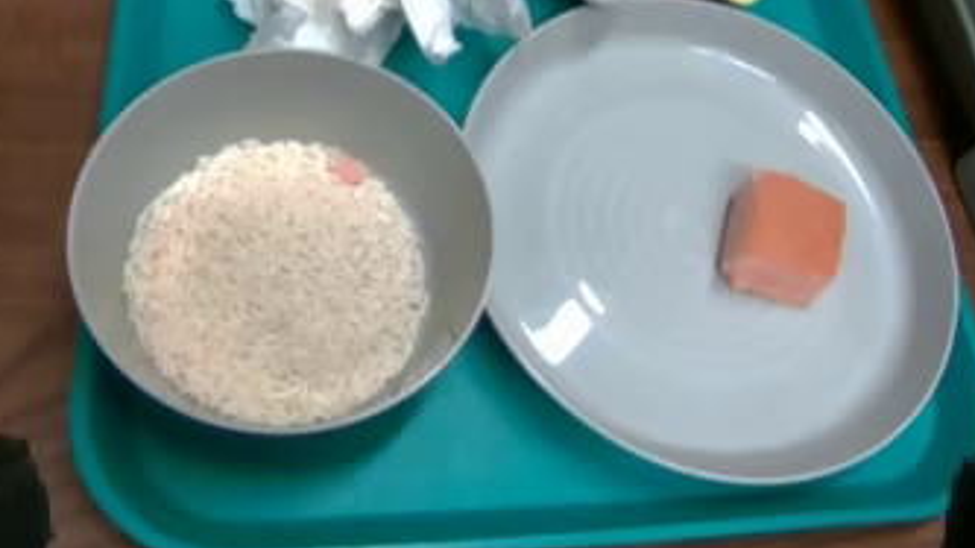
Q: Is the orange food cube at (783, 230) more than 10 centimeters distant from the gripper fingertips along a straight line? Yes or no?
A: Yes
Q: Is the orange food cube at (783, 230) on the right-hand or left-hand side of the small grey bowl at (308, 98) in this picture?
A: Right
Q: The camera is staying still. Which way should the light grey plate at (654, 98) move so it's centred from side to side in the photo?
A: Left
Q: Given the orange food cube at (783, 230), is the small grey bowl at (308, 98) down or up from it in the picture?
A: Up
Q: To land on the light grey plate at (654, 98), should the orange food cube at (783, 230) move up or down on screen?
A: Up
